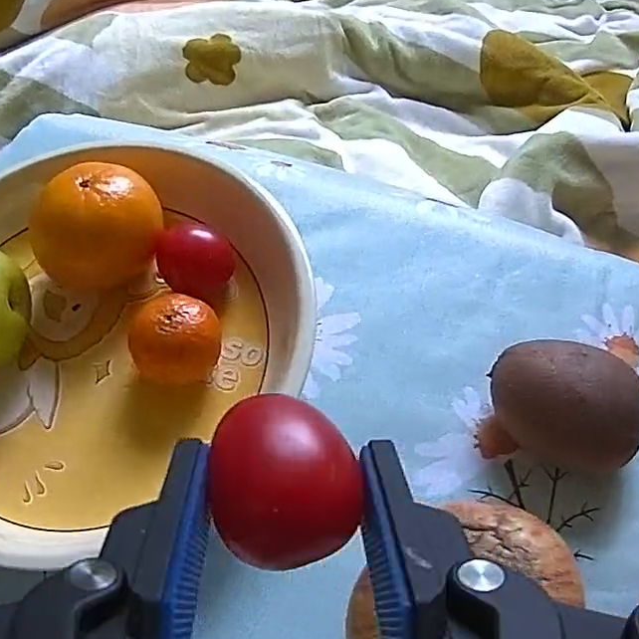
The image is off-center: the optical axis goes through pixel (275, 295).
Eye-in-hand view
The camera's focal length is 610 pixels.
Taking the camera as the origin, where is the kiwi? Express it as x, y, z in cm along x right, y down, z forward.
10.3, 3.6, 20.1
